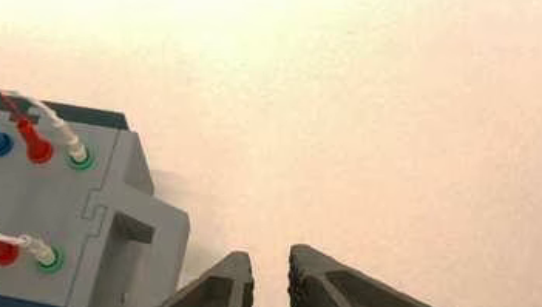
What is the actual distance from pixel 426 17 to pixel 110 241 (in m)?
0.302

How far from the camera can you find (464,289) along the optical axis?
406mm

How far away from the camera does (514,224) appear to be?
42.6cm

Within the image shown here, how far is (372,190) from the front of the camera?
0.434 meters

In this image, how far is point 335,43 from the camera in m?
0.488

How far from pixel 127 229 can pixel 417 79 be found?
24.1cm

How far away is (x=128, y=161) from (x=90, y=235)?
0.045 m

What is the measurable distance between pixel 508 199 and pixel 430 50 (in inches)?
4.88

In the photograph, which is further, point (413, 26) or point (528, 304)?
point (413, 26)

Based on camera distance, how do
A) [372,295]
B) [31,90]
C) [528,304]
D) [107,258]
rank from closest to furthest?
[372,295]
[107,258]
[528,304]
[31,90]

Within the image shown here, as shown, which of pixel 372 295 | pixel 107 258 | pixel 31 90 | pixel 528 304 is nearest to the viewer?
pixel 372 295

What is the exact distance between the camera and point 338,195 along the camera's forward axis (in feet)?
1.415

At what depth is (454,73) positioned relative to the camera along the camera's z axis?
0.479 meters

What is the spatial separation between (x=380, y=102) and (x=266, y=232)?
12.6 cm

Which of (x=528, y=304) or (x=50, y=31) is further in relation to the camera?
(x=50, y=31)

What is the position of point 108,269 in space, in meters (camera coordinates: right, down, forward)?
(-0.082, 0.059, 0.326)

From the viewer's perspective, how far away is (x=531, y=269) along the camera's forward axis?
41.3 centimetres

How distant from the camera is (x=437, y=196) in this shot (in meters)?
0.434

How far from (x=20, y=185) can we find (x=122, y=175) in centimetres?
5.3

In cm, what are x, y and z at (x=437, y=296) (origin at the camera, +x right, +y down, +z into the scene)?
(10.0, 8.7, 40.2)

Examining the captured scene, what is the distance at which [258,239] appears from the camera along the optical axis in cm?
41.6

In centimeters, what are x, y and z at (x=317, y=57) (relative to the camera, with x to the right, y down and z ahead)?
(3.3, -6.9, 48.2)
